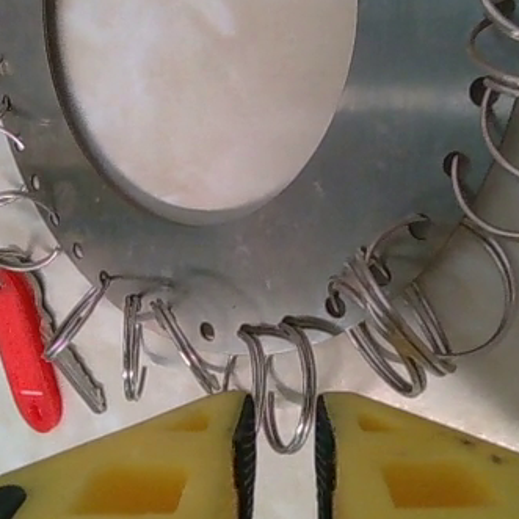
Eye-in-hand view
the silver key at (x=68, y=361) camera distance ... 16.6 centimetres.
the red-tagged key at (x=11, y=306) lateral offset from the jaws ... 7.6 centimetres to the left.
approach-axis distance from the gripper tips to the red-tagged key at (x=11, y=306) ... 7.2 centimetres.
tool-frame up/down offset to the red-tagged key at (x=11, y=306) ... 3.2 centimetres down.
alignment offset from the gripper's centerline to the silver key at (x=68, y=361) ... 5.8 centimetres to the left / 4.2 centimetres down.
